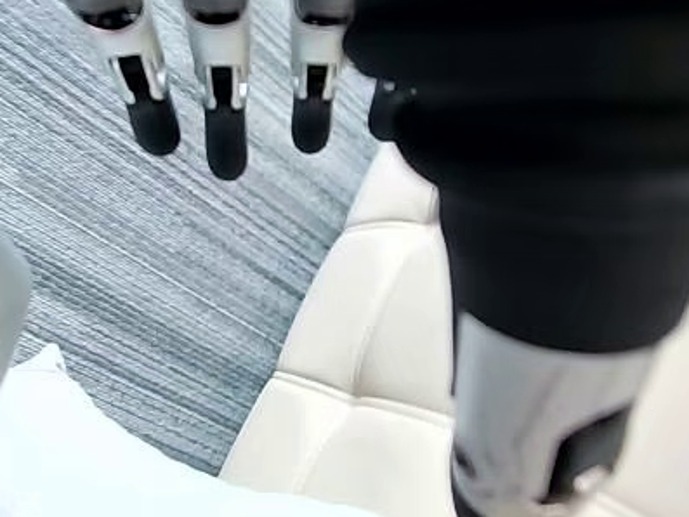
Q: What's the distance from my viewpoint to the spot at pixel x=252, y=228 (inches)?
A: 26.6 inches.
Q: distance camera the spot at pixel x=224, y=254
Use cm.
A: 65.0 centimeters.
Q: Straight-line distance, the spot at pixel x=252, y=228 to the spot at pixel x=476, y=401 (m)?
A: 0.613 meters.
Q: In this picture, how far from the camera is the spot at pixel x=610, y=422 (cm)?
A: 8.0 centimeters.
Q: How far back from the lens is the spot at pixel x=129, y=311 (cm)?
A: 57.4 centimeters.
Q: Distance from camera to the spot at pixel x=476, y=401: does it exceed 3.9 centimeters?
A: Yep.
